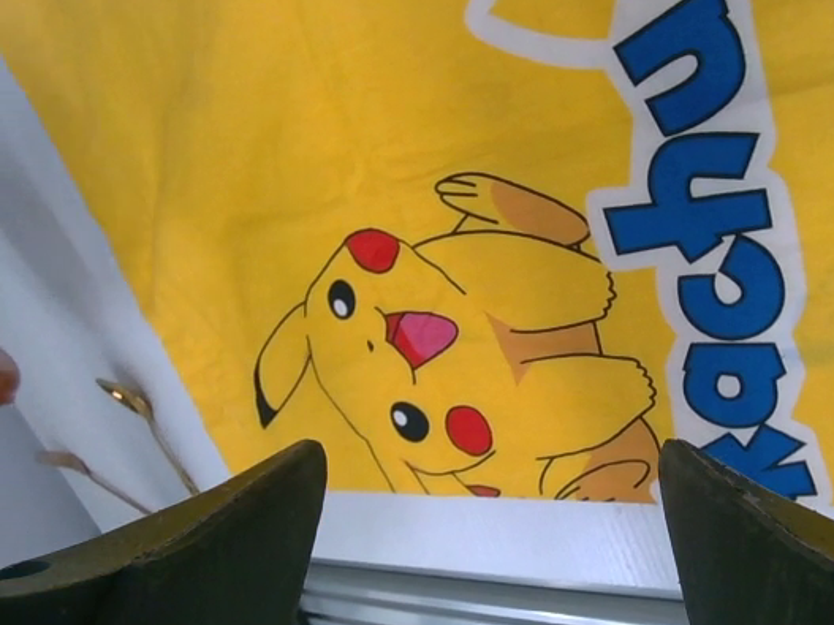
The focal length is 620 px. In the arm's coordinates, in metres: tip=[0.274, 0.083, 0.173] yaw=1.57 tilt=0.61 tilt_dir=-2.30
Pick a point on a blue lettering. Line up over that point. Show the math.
Blue lettering: pixel (698, 29)
Where the gripper would land: (659, 262)
Error right in the picture ≈ 0.004 m
Error up in the picture ≈ 0.091 m
Picture right, in the arm's axes = (cos(yaw), sin(yaw)) = (cos(1.57), sin(1.57)) = (0.001, 1.000)
Picture up, in the arm's axes = (-sin(yaw), cos(yaw)) = (-1.000, 0.001)
Move = error right · picture right + error up · picture up = 0.004 · (0.001, 1.000) + 0.091 · (-1.000, 0.001) = (-0.091, 0.004) m
Goal = tip + move = (0.274, 0.083) + (-0.091, 0.004) = (0.183, 0.087) m
Distance to move = √((-0.091)² + 0.004²) = 0.091 m
Lined up already (within 0.02 m)? 0.091 ≥ 0.02, so no
